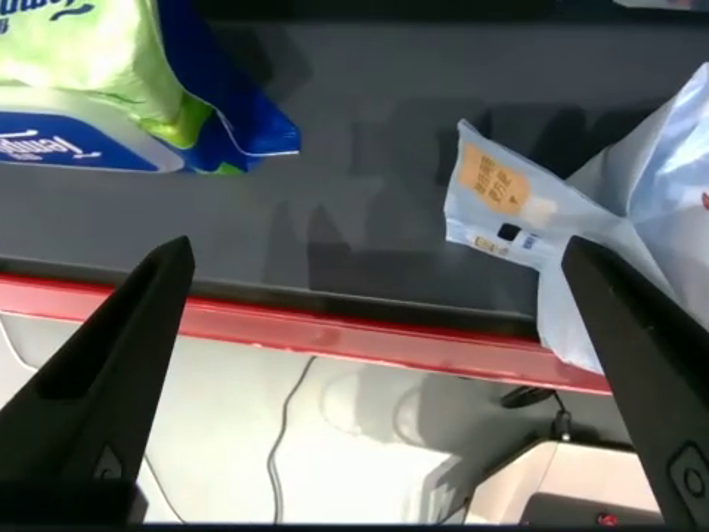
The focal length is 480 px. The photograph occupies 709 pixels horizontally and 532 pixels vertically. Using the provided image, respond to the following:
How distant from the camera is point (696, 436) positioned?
0.078m

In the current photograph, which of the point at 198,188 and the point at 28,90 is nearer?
the point at 28,90

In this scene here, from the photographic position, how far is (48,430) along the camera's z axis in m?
0.071

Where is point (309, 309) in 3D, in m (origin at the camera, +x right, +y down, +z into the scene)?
(-0.021, 0.020, 0.222)

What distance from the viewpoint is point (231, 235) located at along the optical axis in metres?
0.226

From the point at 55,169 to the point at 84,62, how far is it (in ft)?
0.415

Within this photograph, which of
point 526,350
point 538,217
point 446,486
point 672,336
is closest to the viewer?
point 672,336

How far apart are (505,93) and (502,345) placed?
11.2 cm

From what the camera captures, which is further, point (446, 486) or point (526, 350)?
point (446, 486)

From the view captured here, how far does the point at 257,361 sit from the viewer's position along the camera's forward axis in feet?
3.676

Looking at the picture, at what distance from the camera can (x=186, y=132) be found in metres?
0.182

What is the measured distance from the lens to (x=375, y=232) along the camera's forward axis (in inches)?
8.55

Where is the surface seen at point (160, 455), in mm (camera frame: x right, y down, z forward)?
(-476, 466, 1164)

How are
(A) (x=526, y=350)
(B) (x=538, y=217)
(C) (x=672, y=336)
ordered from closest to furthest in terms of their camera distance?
(C) (x=672, y=336), (B) (x=538, y=217), (A) (x=526, y=350)

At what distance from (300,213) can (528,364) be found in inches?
4.80

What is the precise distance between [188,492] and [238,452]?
0.558 ft

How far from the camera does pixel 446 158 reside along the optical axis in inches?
8.61

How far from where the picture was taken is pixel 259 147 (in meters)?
0.228

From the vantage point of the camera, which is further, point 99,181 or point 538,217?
point 99,181

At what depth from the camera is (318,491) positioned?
3.640 ft

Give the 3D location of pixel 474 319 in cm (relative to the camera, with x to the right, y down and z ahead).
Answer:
(5.2, 2.3, 20.9)

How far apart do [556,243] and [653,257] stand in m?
0.029

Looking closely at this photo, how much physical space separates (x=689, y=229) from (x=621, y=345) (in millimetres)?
35
